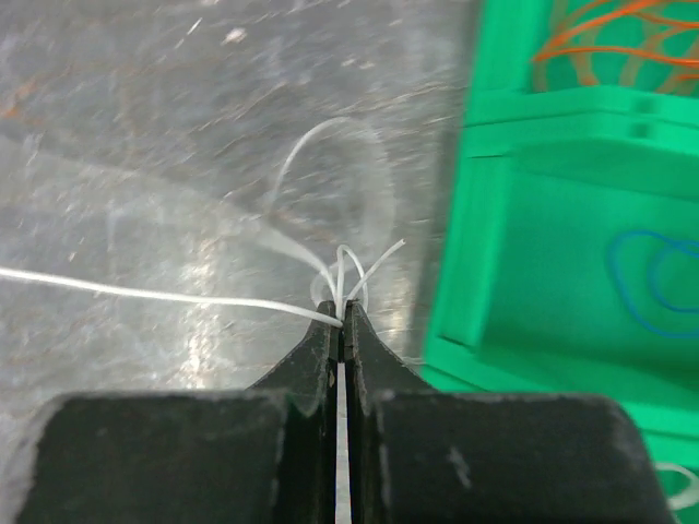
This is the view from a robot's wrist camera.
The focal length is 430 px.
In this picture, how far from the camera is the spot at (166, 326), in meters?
0.245 meters
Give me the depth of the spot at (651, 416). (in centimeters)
16.7 centimeters
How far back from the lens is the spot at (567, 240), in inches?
9.5 inches
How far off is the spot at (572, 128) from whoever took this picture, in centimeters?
17.0 centimeters
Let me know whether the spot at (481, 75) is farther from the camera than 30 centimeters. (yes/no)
no
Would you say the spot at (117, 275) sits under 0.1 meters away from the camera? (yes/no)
no
